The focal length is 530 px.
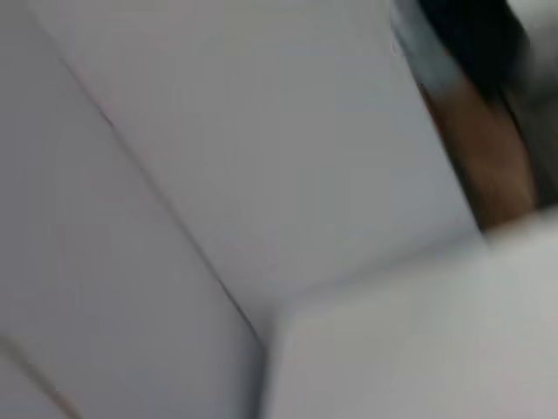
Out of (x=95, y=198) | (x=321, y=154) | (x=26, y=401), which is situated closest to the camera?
(x=26, y=401)

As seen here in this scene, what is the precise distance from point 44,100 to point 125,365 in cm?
31.6

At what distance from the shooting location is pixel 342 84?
2.345 feet

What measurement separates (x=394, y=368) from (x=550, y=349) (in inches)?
6.71

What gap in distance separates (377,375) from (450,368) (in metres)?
0.09

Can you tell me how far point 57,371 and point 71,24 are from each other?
436 millimetres

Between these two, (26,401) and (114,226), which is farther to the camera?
(114,226)

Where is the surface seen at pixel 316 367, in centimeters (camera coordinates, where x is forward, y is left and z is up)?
(70.4, -5.8, -20.6)

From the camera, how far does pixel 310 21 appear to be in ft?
2.21

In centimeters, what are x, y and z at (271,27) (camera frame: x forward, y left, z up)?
(67.8, 0.2, 23.4)

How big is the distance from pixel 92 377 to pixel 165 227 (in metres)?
0.29

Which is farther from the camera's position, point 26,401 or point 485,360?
point 485,360

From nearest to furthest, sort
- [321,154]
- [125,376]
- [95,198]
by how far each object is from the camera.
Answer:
[125,376] → [95,198] → [321,154]

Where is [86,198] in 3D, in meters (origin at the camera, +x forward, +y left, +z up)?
(0.620, 0.216, 0.015)

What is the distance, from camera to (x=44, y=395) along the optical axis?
1.488 ft

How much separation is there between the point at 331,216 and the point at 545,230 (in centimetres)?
28.9

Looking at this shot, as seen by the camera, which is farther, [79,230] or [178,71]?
[178,71]

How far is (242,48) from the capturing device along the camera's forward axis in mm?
691

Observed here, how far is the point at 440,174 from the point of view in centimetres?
77.7

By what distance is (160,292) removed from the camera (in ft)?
2.25

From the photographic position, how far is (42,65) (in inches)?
25.48

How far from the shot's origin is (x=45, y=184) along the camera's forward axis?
56.2cm

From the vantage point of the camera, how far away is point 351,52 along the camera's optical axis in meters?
0.69
